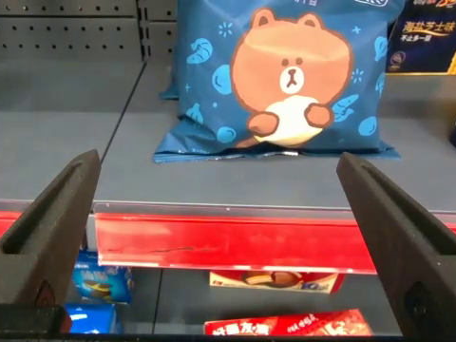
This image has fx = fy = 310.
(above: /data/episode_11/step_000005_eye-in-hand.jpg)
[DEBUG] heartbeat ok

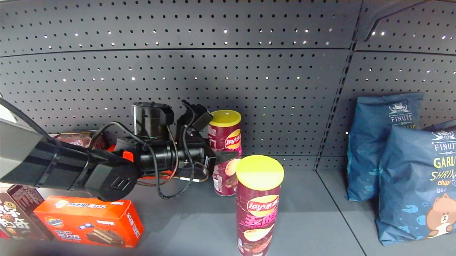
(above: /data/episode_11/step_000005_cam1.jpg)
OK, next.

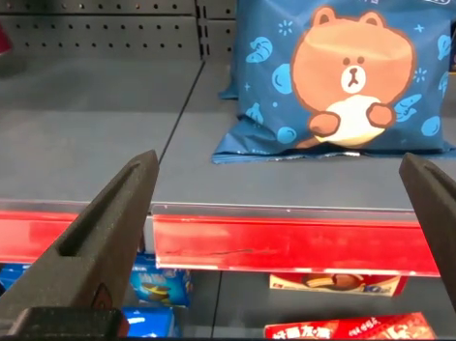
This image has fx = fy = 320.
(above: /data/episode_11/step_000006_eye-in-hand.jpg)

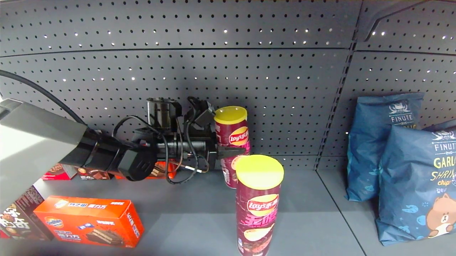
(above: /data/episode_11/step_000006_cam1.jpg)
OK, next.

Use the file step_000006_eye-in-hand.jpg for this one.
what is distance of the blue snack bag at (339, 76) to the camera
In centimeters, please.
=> 26
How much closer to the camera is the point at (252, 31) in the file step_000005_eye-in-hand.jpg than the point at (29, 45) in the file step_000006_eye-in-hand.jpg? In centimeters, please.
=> 24
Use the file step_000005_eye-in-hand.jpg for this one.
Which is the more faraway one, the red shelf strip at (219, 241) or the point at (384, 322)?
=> point at (384, 322)
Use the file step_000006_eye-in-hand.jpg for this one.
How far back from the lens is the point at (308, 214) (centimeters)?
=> 23
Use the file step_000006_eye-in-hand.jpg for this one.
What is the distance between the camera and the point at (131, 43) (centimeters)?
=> 48
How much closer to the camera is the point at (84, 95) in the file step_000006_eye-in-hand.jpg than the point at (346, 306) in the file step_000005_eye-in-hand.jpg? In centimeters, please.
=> 22
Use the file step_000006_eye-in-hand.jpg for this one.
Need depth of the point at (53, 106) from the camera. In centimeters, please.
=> 37
